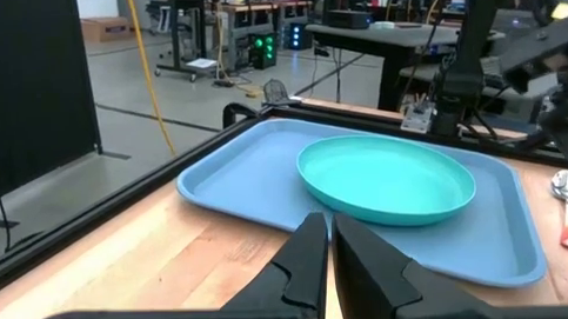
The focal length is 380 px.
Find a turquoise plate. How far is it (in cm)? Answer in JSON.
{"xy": [383, 179], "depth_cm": 57.7}
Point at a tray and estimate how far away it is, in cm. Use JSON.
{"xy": [480, 247], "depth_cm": 43.8}
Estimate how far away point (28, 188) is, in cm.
205.5
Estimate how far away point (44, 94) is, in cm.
210.5
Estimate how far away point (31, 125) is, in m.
2.054
